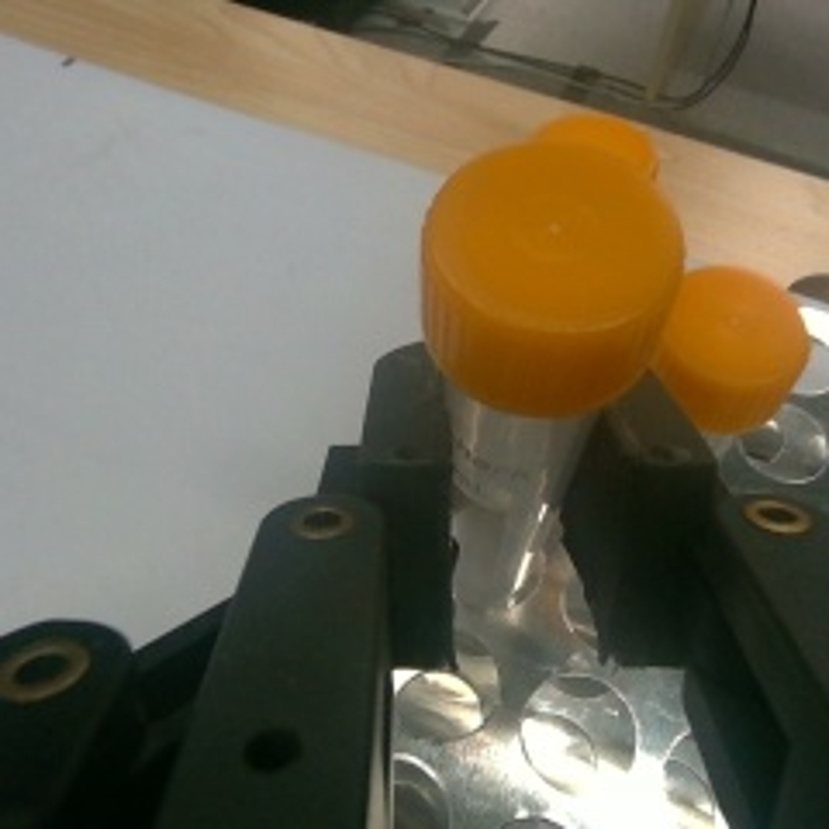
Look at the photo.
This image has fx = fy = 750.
What's the depth to the orange cap at (x=550, y=233)?
Looks like 2.1 inches.
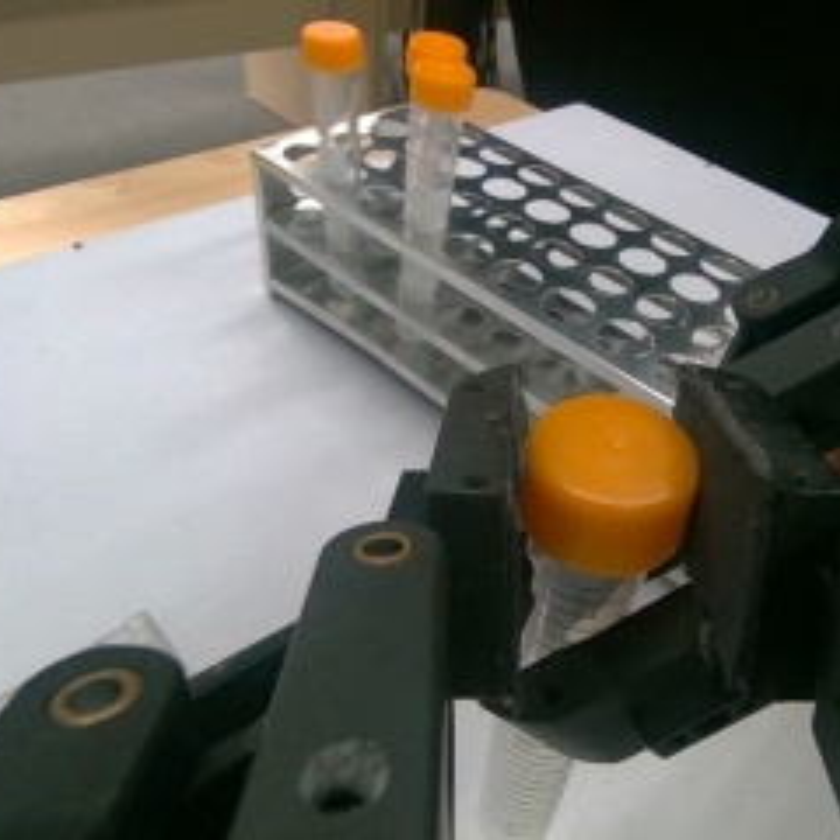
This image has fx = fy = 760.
What's the depth to the orange cap at (x=610, y=456)?
Looks like 3.7 inches.
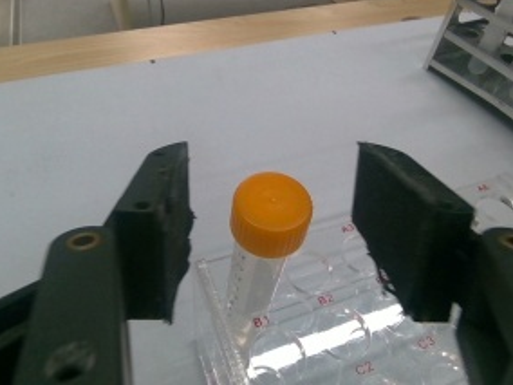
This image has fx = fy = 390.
What's the depth to the orange cap at (x=271, y=212)?
Looks like 3.9 inches.
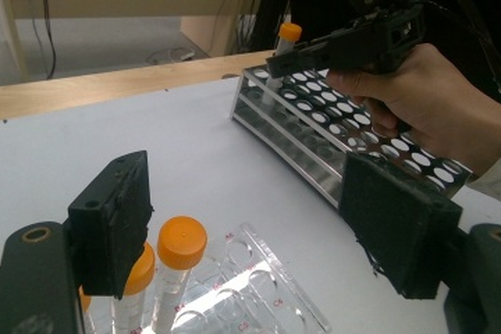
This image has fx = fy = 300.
What's the depth to the orange cap at (x=183, y=233)?
Looks like 5.1 inches.
